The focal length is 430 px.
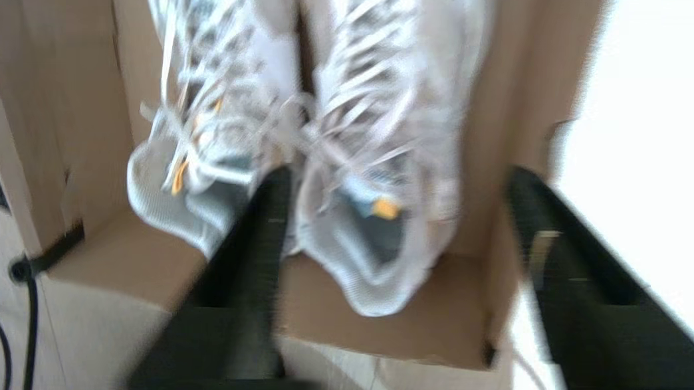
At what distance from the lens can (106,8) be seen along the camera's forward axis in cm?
32.4

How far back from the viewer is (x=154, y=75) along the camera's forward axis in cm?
34.4

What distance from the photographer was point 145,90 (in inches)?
13.89

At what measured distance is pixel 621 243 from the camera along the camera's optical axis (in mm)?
343

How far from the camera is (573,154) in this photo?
31.5 centimetres

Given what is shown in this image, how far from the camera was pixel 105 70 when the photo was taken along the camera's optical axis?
33.6 cm

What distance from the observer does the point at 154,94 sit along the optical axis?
351mm

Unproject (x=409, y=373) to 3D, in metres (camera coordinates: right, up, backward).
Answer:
(0.068, -0.196, -0.468)

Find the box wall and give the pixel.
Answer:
(503, 170)

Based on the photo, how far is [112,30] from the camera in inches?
13.12
